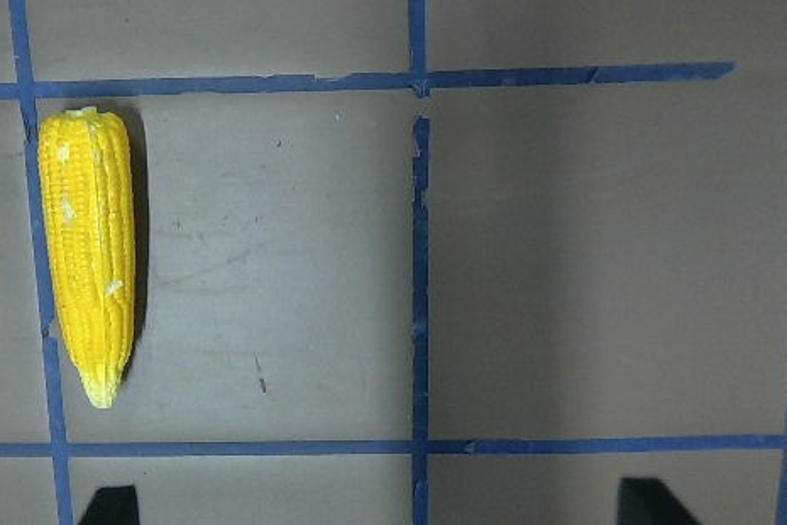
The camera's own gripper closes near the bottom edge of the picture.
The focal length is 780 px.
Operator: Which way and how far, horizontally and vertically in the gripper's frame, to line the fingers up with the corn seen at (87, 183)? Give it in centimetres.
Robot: 14.1 cm left, 4.5 cm up
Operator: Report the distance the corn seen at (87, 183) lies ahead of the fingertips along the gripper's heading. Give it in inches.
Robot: ~11.4 in
